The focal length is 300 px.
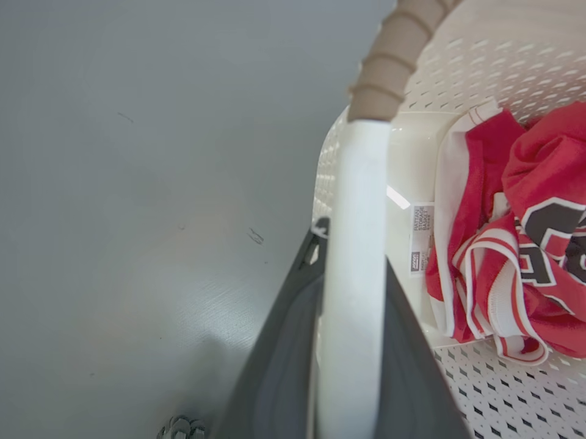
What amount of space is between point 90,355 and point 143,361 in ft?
0.109

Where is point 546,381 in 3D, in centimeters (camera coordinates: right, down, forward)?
(16.4, 10.7, 17.4)

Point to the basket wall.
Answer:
(551, 61)

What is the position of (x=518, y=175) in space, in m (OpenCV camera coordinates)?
(0.116, -0.023, 0.140)

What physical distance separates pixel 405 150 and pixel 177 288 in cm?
17.7

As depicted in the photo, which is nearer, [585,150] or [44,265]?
[585,150]

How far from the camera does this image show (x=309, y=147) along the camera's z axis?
203mm

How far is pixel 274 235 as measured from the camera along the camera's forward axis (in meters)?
0.210

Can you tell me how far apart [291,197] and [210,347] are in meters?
0.121

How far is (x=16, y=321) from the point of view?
0.207 m

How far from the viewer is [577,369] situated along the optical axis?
0.574ft

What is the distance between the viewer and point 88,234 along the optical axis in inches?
7.91

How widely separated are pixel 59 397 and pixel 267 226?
182mm

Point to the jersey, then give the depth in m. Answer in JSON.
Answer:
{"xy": [583, 182], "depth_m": 0.119}

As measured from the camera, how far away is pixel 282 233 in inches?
8.28

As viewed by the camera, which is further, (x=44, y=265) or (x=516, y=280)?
(x=44, y=265)

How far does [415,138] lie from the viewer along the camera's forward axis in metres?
0.187

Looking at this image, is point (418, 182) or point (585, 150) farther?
point (418, 182)

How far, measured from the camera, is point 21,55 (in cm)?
18.1
